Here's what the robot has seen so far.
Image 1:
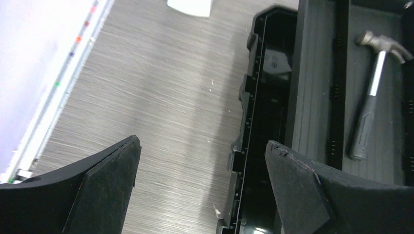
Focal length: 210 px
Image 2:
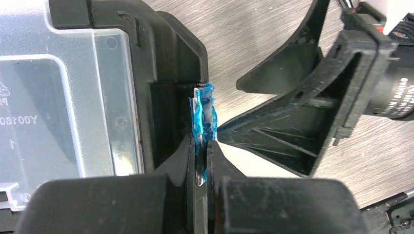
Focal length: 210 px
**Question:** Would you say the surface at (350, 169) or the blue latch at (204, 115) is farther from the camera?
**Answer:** the surface at (350, 169)

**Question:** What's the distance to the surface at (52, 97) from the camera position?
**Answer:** ~11.3 centimeters

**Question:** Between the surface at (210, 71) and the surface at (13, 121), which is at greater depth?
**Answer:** the surface at (210, 71)

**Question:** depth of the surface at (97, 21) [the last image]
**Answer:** ~10.8 centimeters

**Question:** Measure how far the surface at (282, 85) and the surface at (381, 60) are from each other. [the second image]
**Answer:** ~13.6 centimeters

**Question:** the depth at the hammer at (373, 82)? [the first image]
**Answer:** ~25.4 centimeters

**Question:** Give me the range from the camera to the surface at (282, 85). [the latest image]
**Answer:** ~23.3 centimeters

